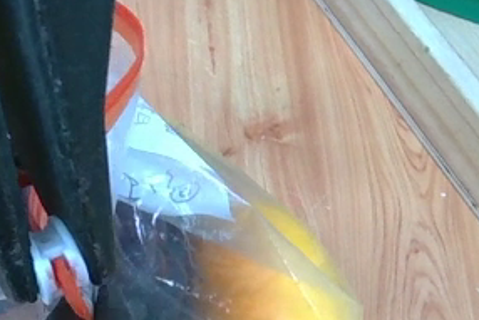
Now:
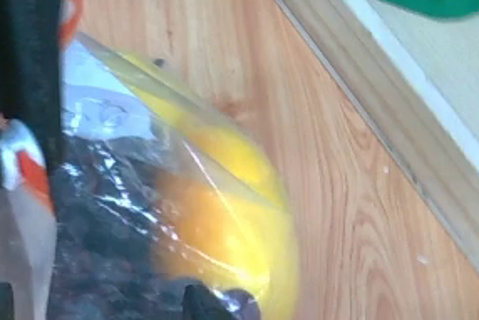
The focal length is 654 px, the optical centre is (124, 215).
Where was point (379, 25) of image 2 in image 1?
[437, 40]
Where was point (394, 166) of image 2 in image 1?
[452, 190]
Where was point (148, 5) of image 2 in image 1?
[189, 20]
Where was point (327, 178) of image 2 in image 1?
[379, 203]
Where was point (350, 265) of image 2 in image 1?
[404, 298]
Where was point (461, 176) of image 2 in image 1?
out of view
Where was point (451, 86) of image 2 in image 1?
out of view
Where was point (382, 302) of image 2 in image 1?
out of view
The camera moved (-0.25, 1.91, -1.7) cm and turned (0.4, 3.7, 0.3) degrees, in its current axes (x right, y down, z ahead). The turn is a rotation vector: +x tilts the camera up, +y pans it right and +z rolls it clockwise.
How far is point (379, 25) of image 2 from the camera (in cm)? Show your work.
In image 1: (437, 40)
Lens distortion: small
Corrected for the turn = (437, 40) rotated by (-0.4, -3.7, -0.3) degrees = (385, 48)
Parallax in y = 48 − 25 = 23 px
Pixels from centre = 48 − 215 = -167 px
Depth = (focal length × move down − pixels from centre × move ahead) / parallax = (654 × 1.91 − (-167) × (-1.7)) / 23 = (1249.14 − 283.9) / 23 = 965.24 / 23 = 42.0 cm
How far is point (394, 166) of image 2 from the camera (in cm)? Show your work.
In image 1: (452, 190)
Lens distortion: small
Corrected for the turn = (452, 190) rotated by (-0.4, -3.7, -0.3) degrees = (401, 194)
Parallax in y = 194 − 166 = 28 px
Pixels from centre = 194 − 215 = -21 px
Depth = (focal length × move down − pixels from centre × move ahead) / parallax = (654 × 1.91 − (-21) × (-1.7)) / 28 = (1249.14 − 35.7) / 28 = 1213.44 / 28 = 43.3 cm
